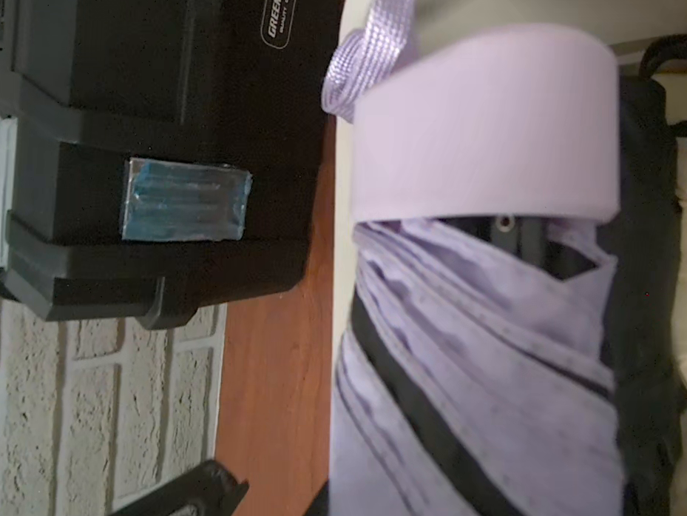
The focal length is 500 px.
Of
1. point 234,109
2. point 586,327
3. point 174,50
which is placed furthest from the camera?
point 234,109

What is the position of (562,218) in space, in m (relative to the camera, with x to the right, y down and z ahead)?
(0.031, -0.005, 0.065)

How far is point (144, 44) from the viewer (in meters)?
0.309

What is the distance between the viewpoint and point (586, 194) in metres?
0.063

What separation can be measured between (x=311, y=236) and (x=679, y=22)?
30.3 centimetres

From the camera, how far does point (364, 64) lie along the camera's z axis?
8.6 cm

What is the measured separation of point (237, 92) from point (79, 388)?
352 mm

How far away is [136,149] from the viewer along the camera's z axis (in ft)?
1.048

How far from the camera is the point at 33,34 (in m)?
0.302

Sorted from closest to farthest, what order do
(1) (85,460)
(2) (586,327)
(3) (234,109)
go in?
1. (2) (586,327)
2. (3) (234,109)
3. (1) (85,460)

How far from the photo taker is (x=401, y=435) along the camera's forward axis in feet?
0.246

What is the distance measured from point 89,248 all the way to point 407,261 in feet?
0.929

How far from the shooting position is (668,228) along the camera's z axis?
139mm

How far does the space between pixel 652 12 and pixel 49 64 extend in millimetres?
298

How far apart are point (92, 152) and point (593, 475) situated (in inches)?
12.28

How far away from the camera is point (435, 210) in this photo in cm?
7.3

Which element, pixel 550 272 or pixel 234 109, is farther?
pixel 234 109

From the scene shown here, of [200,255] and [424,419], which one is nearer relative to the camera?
[424,419]

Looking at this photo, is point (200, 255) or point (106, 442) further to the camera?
point (106, 442)

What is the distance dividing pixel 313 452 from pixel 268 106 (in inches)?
9.71

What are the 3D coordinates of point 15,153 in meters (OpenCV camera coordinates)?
(-0.173, -0.055, 0.322)

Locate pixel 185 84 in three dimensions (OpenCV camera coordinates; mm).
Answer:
(-89, -97, 322)

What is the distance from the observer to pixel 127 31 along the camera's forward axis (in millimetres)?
303
